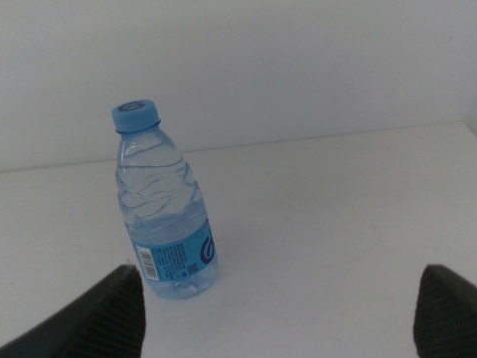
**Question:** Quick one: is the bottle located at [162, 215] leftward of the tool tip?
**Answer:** yes

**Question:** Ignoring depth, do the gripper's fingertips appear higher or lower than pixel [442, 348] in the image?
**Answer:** higher

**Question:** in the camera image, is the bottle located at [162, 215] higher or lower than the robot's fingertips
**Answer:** higher

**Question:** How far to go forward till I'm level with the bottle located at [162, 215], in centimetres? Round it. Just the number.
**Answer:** 21

